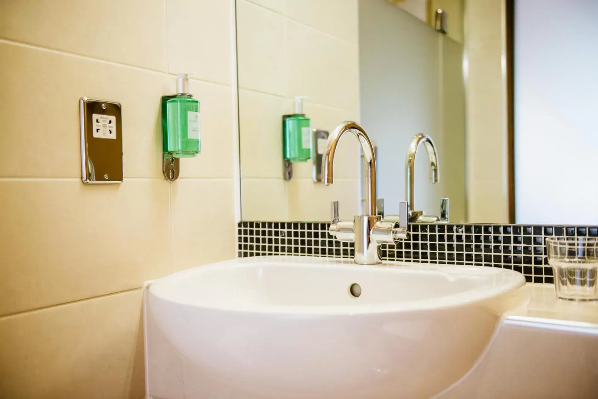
(1) real length of the curved faucet spout at pixel (367, 156)?
A. 18 centimeters
B. 86 centimeters
C. 39 centimeters
Solution: A. 18 centimeters
(2) Range to the beige wall tile at pixel (212, 132)?
A. 168 centimeters
B. 271 centimeters
Solution: A. 168 centimeters
(3) Could a parallel gripper set to 30 centimeters close around the chrome faucet at pixel (362, 223)?
A. No
B. Yes
Solution: B. Yes
(4) The curved faucet spout at pixel (367, 156) — how wide is it in reality?
A. 23 centimeters
B. 11 centimeters
C. 49 centimeters
Solution: B. 11 centimeters
(5) Tell me the actual length of the chrome faucet at pixel (362, 223).
A. 28 centimeters
B. 16 centimeters
C. 10 centimeters
Solution: A. 28 centimeters
